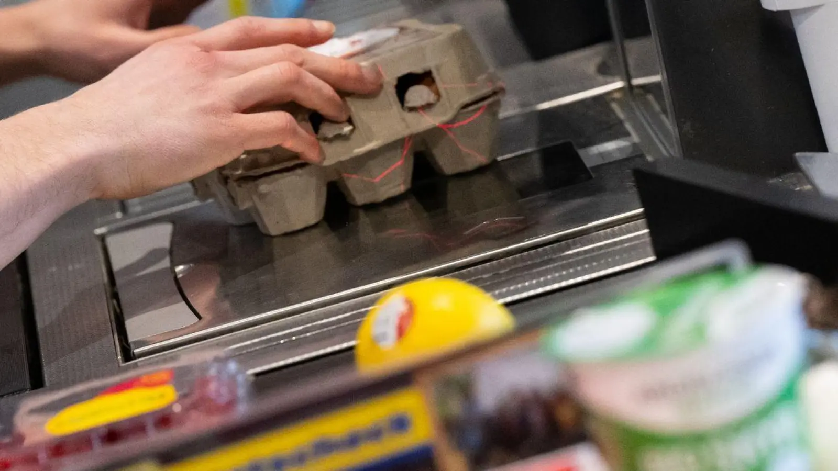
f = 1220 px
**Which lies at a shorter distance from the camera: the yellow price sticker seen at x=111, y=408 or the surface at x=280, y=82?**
The yellow price sticker seen at x=111, y=408

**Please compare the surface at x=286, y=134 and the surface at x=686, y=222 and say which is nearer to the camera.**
The surface at x=686, y=222

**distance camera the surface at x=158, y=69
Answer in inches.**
26.9 inches

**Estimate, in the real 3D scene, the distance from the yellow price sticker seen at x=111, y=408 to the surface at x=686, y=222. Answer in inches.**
9.9 inches

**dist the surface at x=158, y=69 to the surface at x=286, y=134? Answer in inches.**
3.2 inches

